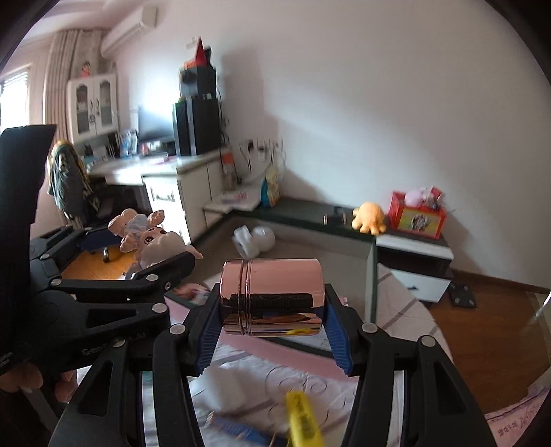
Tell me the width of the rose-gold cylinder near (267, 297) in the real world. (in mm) 50 millimetres.
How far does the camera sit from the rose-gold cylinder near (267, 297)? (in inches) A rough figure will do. 4 inches.
